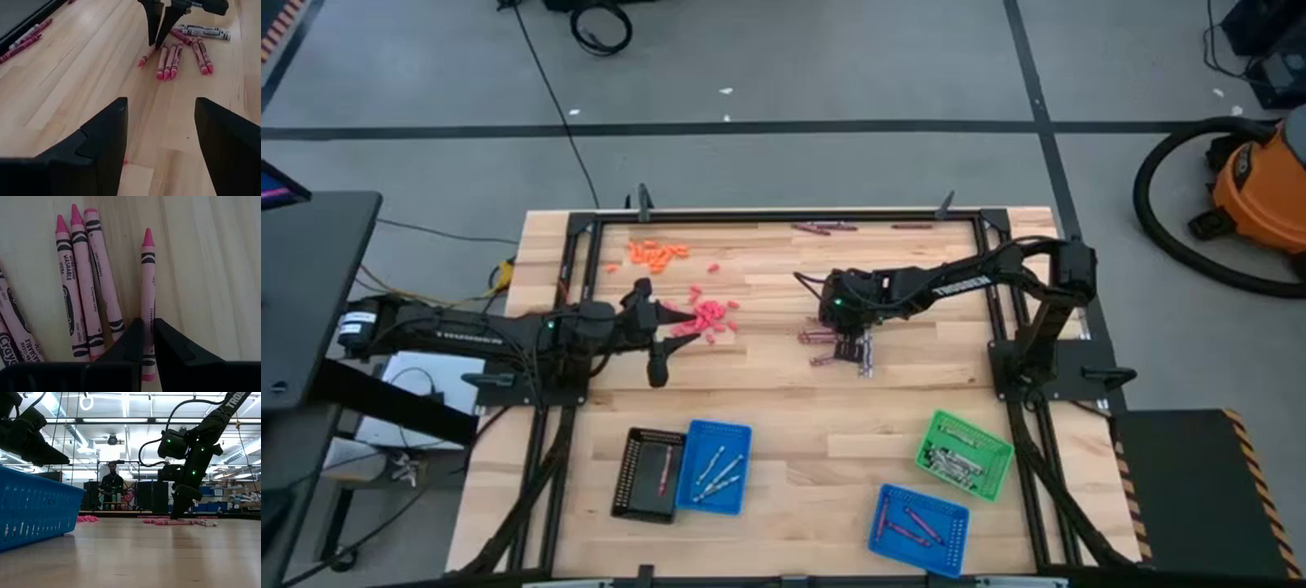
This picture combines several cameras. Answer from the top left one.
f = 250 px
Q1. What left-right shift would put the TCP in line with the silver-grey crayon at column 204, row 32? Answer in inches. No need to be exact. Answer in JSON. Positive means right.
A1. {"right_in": 4}

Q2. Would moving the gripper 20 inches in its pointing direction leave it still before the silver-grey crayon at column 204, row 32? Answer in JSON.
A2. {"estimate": false}

